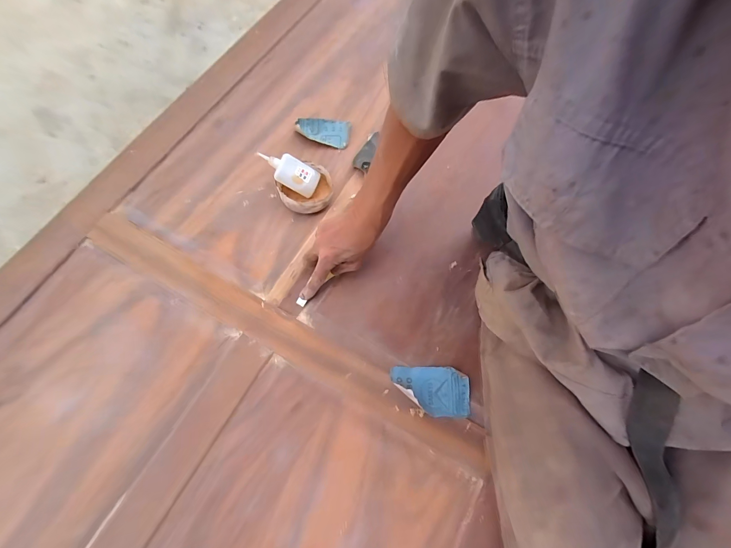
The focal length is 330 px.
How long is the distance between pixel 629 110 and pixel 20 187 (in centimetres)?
170.2

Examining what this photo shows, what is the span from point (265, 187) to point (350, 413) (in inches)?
16.37

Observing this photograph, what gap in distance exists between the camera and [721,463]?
1.094 ft

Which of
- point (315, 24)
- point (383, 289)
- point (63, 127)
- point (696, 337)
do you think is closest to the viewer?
point (696, 337)

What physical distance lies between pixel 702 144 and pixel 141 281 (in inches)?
26.07

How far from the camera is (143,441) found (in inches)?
18.06

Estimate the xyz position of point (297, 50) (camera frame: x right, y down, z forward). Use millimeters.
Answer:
(-151, -498, 733)

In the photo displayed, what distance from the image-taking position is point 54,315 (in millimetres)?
525

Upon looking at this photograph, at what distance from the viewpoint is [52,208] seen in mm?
1129

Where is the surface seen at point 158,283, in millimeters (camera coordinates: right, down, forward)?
(-340, 15, 540)

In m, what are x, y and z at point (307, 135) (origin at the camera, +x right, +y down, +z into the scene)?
(-0.112, -0.270, 0.641)

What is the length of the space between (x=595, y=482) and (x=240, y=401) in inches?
17.11

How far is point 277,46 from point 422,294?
662 millimetres

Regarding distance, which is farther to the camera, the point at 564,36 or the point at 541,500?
the point at 541,500

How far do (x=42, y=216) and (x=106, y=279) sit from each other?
2.887 ft

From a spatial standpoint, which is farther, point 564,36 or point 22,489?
point 22,489

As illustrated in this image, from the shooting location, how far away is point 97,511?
42.5cm

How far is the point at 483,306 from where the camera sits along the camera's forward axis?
0.399 metres

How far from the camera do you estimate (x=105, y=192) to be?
627mm

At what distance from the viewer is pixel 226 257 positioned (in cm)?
55.7

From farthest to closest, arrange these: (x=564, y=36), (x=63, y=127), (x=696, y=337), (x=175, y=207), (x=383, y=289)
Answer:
(x=63, y=127) → (x=175, y=207) → (x=383, y=289) → (x=696, y=337) → (x=564, y=36)

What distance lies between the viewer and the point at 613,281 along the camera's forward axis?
0.740 ft

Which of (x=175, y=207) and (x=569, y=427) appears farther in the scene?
(x=175, y=207)
